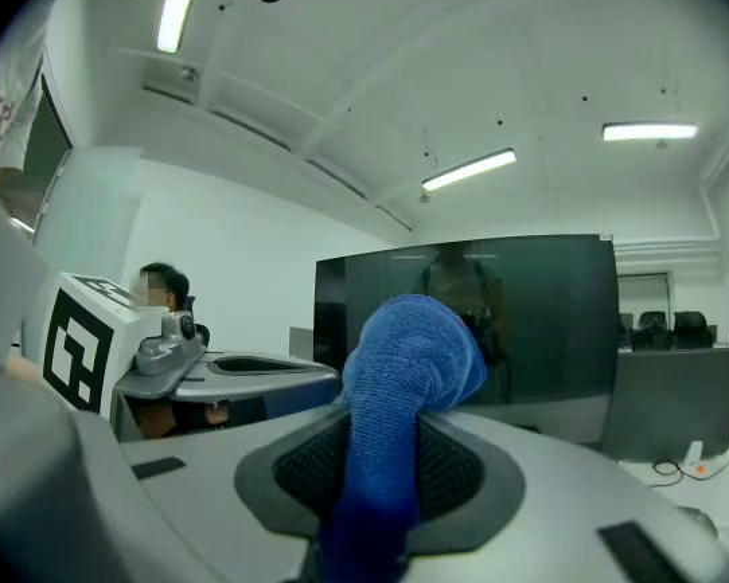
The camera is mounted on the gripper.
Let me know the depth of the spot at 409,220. I'd estimate 403.4 cm.
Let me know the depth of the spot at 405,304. I'd estimate 11.1 cm.
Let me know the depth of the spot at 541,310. I'd estimate 24.8 cm.
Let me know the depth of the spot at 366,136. I'd estimate 236.4 cm.
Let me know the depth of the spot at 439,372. I'd estimate 9.0 cm.
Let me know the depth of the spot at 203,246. I'd estimate 173.6 cm.
